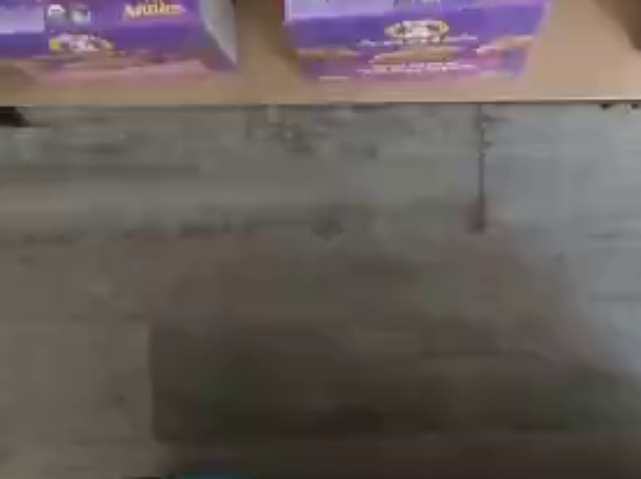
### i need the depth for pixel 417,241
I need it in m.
1.00

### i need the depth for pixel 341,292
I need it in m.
1.00

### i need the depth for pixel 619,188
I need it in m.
0.99

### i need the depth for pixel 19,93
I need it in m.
0.95

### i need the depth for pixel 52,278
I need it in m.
1.02

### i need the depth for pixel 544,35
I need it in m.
0.92

